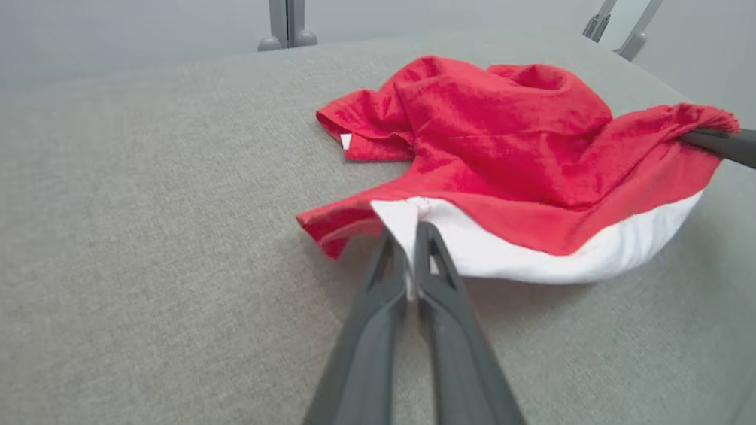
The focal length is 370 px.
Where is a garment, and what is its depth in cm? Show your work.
Location: (554, 187)
Opposite edges: (343, 148), (698, 196)
Size in the image = sqrt((698 - 343)**2 + (196 - 148)**2) = 358 px
Physical size ~ 24.2 cm
Depth = focal length * physical size / size in the image = 370 * 24.2 / 358 = 25.0 cm
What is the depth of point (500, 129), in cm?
24.5
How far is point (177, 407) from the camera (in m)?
0.159
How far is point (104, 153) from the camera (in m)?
0.241
